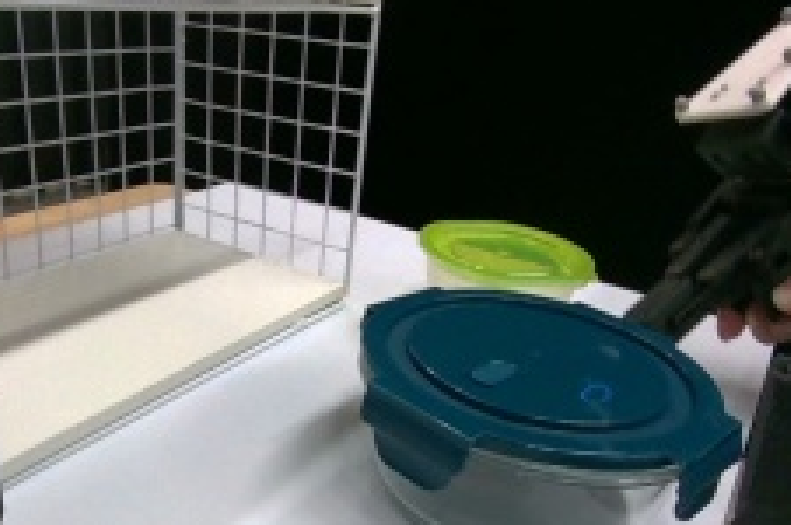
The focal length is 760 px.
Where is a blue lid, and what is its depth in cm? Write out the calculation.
Position in the image: (516, 376)
Edges: (368, 379), (737, 420)
Size in the image = sqrt((737 - 368)**2 + (420 - 379)**2) = 371 px
Actual size ~ 14.2 cm
Depth = focal length * actual size / size in the image = 760 * 14.2 / 371 = 29.1 cm
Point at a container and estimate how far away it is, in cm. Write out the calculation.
Position in the image: (484, 257)
Edges: (423, 248), (593, 267)
Size in the image = sqrt((593 - 423)**2 + (267 - 248)**2) = 171 px
Actual size ~ 9.9 cm
Depth = focal length * actual size / size in the image = 760 * 9.9 / 171 = 44.0 cm
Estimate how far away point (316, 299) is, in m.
0.489
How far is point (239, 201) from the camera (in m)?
0.702
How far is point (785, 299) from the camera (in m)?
0.366
